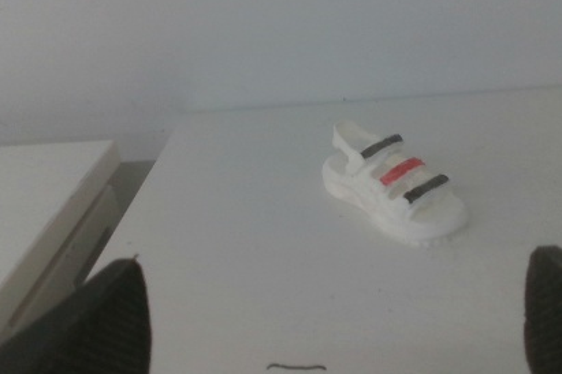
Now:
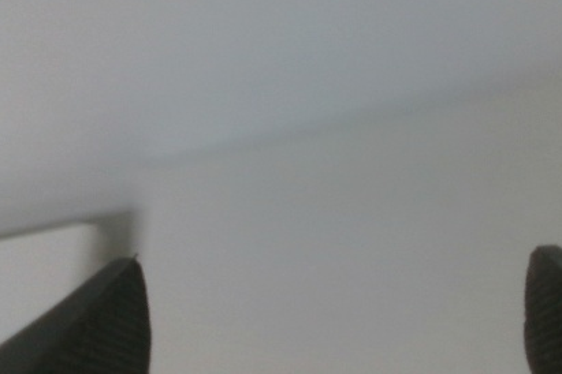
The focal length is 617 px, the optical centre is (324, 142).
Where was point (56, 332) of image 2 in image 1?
on the gripper
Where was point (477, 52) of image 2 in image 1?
[512, 27]
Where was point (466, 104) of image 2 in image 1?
[496, 85]
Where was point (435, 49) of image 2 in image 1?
[471, 15]
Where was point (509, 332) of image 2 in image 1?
[522, 235]
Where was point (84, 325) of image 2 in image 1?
on the gripper
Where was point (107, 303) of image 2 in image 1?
on the gripper
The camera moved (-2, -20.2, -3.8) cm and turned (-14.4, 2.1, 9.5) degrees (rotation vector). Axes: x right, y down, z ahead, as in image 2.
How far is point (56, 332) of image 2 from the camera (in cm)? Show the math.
Match in image 1: it moves with the camera, so can't triangulate
Depth by eye ≈ 8.8 cm
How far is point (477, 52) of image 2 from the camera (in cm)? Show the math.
Match in image 1: (512, 27)
Lens distortion: small
Corrected for the turn = (512, 27) rotated by (14.4, -2.1, -9.5) degrees = (467, -174)
Parallax in y = -174 - 52 = -226 px
Pixels from centre = -174 - 142 = -316 px
Depth = (focal length * move down - pixels from centre * move ahead) / parallax = (617 * (-20.2) - (-316) * (-3.8)) / (-226) = (-12463.4 - 1200.8) / (-226) = -13664.2 / (-226) = 60.5 cm
